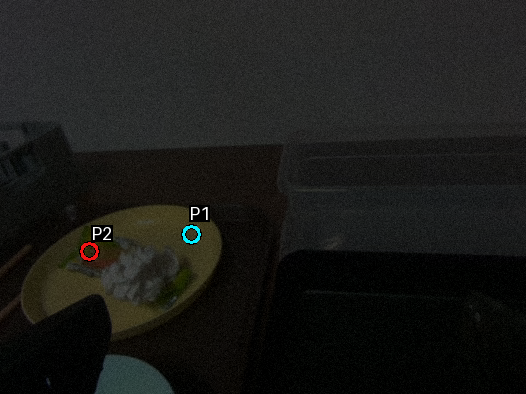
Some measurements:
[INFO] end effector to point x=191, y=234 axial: 26.9 cm
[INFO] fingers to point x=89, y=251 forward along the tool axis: 23.0 cm
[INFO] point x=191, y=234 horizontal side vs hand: left
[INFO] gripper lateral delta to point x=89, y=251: left: 19.2 cm
